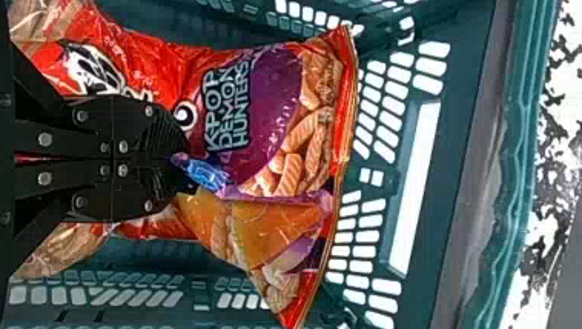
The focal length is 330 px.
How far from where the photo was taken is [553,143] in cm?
142.2

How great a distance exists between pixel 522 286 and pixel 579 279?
374 millimetres

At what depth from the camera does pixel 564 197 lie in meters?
1.477

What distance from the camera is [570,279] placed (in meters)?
1.548

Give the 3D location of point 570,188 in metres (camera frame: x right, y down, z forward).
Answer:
(1.265, 0.108, 1.485)

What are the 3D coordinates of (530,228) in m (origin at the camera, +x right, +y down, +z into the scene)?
(1.041, 0.277, 1.432)

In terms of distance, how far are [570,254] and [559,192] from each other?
315 millimetres

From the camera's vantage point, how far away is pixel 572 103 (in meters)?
1.432

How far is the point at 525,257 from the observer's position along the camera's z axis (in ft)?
4.720

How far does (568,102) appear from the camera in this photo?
1425 millimetres

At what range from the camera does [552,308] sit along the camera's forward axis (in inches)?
60.12

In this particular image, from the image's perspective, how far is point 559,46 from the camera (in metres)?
1.373

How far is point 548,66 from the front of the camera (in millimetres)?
1369

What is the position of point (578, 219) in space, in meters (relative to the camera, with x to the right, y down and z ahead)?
(1.328, 0.252, 1.521)
